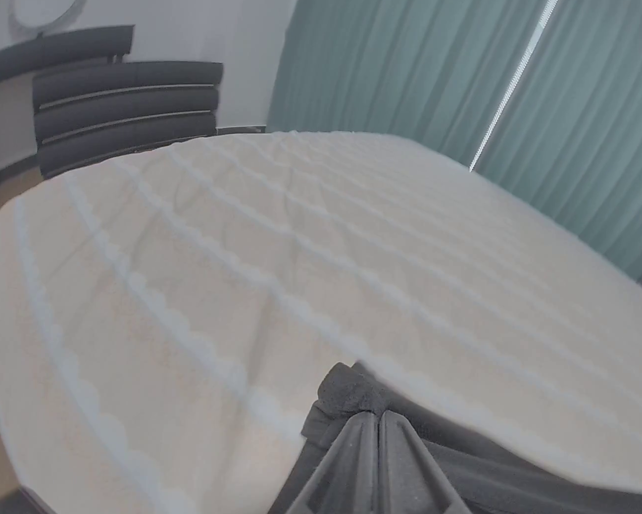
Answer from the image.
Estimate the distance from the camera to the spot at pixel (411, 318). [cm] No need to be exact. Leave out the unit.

22

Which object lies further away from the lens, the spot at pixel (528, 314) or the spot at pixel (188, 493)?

spot at pixel (528, 314)

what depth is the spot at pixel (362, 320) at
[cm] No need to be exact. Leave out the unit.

21

